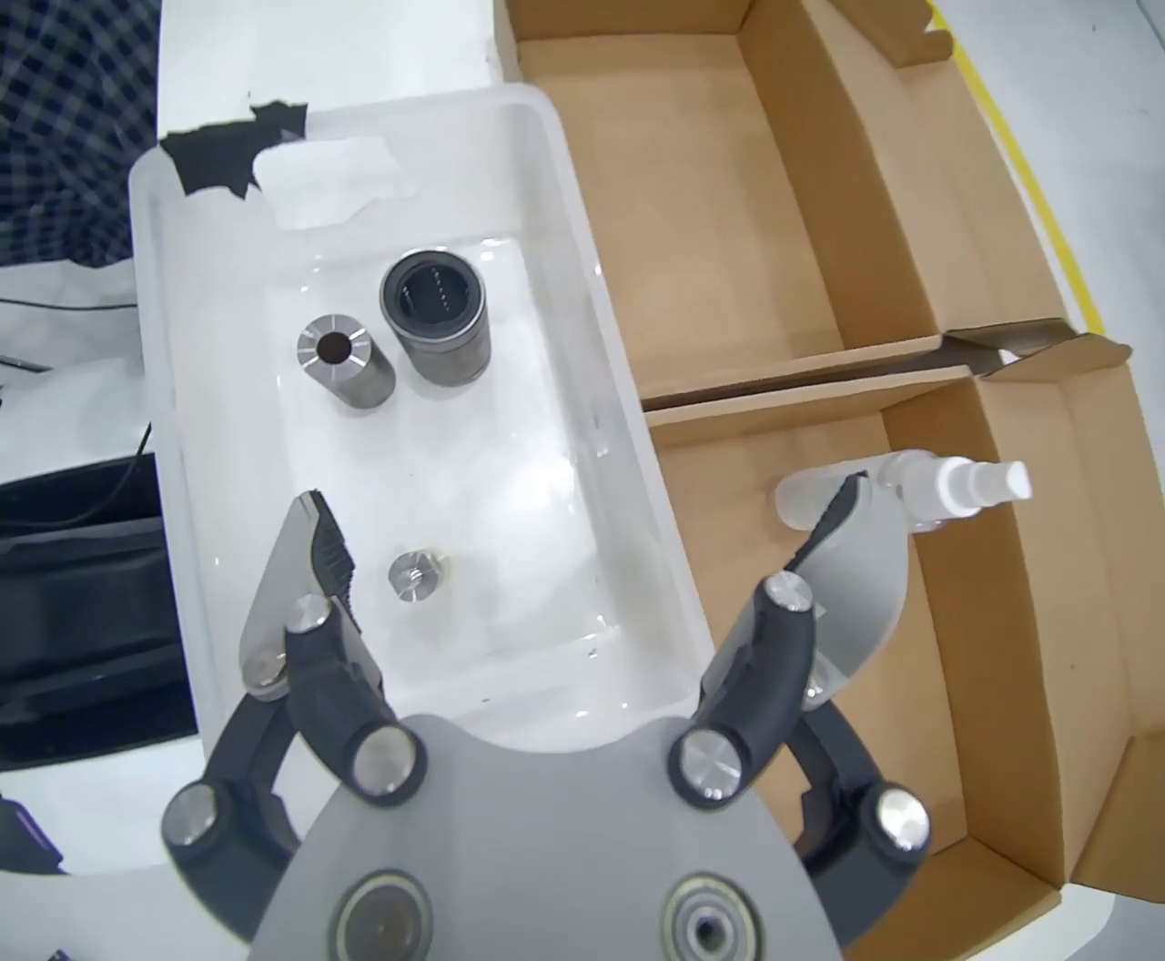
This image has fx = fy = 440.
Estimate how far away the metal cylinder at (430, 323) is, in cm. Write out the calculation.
True size ≈ 4.8 cm
Edge pixels: (400, 342), (485, 291)
Size in pixels = √((485 − 400)² + (342 − 291)²) = 99 px
Distance = focal length × true size ÷ size in pixels = 440 × 4.8 ÷ 99 = 21.3 cm
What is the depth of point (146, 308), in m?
0.17
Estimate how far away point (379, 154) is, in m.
0.21
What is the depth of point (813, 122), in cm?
29.1
